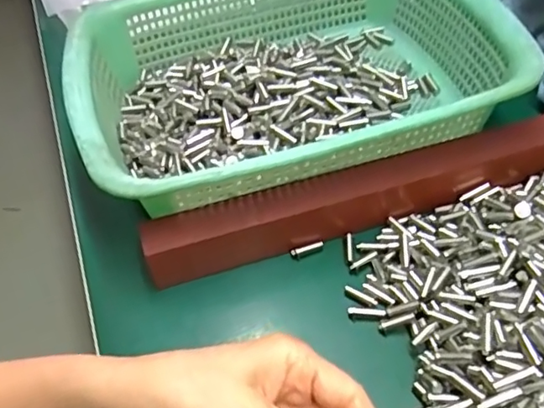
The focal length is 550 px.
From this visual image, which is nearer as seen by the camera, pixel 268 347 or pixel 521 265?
pixel 268 347

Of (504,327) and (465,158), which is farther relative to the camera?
(465,158)

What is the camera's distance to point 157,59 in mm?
469

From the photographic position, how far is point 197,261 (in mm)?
334

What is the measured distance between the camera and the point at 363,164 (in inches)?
13.99

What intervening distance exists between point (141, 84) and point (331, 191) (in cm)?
19.8

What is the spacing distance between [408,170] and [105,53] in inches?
9.77

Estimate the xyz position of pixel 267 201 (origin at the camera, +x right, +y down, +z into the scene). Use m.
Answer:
(-0.003, -0.001, 0.345)

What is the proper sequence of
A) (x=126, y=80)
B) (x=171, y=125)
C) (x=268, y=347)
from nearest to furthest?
(x=268, y=347) → (x=171, y=125) → (x=126, y=80)

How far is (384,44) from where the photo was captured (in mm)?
477

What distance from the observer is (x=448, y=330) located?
30.1 centimetres

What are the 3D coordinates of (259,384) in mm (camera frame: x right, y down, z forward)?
(-5, 79, 242)

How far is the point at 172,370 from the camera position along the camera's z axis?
237 mm

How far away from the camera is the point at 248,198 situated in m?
0.344

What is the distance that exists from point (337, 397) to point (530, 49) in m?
0.252

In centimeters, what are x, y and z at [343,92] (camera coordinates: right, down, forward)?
(5.2, -8.0, 39.7)

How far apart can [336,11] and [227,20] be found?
3.87 inches

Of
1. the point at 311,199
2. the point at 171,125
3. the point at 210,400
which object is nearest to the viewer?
the point at 210,400

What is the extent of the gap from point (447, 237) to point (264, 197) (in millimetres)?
116

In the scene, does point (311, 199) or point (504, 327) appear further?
point (311, 199)

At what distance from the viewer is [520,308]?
28.5 cm

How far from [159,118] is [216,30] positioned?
112 millimetres

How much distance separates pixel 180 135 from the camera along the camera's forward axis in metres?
0.397
